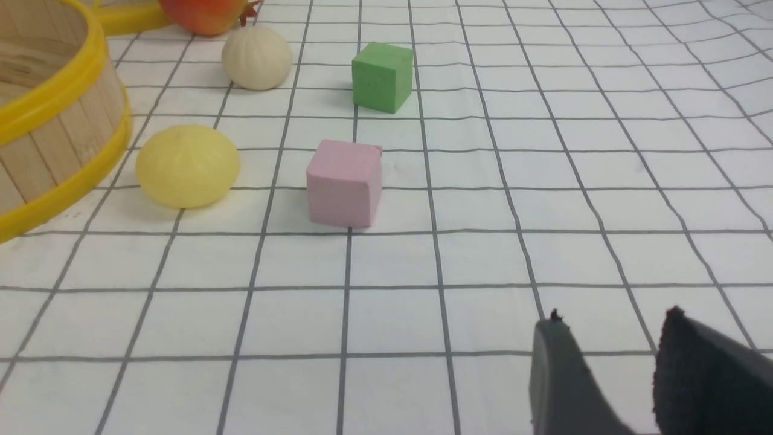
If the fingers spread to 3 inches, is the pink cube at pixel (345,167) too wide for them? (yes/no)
No.
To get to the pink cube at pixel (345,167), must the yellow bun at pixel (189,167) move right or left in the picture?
Right.
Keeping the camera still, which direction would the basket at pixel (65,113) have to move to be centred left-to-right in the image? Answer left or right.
Right.
